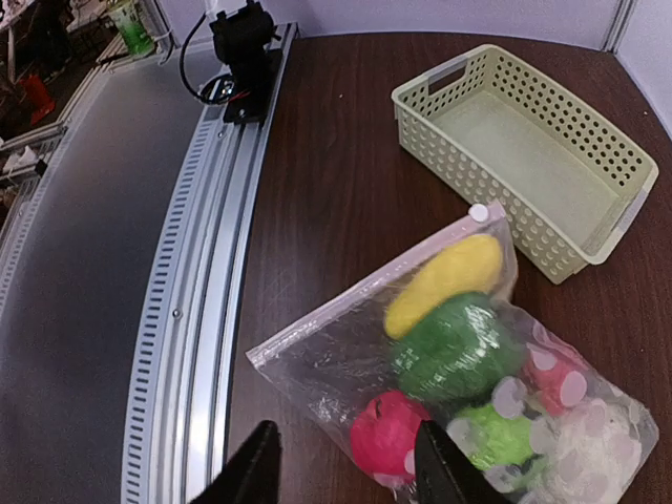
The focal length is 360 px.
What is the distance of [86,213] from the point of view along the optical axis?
0.468 meters

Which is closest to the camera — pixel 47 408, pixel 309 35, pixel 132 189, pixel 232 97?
pixel 47 408

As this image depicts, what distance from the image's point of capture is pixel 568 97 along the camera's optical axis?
0.371 meters

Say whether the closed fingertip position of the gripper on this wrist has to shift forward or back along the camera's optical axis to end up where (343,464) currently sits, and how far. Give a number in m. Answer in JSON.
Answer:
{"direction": "forward", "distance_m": 0.204}

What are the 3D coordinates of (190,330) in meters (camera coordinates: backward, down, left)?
(-0.368, 0.089, 0.168)

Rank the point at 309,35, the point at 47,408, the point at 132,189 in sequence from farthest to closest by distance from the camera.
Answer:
1. the point at 309,35
2. the point at 132,189
3. the point at 47,408

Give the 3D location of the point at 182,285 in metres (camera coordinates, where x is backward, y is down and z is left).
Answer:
(-0.394, 0.041, 0.189)

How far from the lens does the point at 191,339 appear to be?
14.28 inches

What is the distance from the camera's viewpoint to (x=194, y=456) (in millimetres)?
305

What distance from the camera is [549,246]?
1.030 ft

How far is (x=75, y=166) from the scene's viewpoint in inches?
20.81

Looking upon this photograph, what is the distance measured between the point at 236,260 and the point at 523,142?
16.10 inches

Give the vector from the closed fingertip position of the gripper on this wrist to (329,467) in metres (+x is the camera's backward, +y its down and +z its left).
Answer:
(-0.203, 0.151, 0.013)

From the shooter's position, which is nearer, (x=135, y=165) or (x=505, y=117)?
(x=505, y=117)

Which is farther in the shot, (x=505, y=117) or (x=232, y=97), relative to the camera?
(x=232, y=97)

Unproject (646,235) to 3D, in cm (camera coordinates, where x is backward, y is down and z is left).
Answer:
(-35.6, -1.9, -41.0)

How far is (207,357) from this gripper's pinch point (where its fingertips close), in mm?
304

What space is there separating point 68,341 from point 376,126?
20.60 inches

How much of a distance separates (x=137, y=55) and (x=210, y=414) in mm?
796

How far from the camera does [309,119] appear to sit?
0.500 meters

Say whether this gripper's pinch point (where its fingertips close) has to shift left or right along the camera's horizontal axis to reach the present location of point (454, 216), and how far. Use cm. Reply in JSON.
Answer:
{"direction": "right", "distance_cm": 12.9}

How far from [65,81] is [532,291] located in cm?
375.0

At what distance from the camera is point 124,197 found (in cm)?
47.0

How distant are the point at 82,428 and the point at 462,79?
67.9 cm

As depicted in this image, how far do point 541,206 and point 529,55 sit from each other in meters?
0.363

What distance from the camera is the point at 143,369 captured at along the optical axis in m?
0.351
